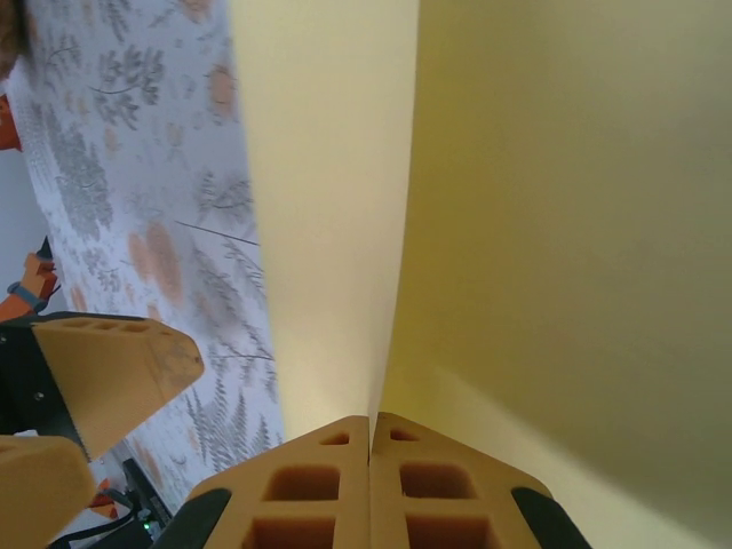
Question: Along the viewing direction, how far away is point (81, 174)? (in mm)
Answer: 318 mm

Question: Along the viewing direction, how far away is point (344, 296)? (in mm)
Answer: 131 mm

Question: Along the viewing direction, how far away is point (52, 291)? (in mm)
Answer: 581 mm

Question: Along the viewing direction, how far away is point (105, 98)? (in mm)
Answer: 238 mm

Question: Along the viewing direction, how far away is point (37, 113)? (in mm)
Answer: 371 mm

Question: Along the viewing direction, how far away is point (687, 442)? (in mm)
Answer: 73 mm

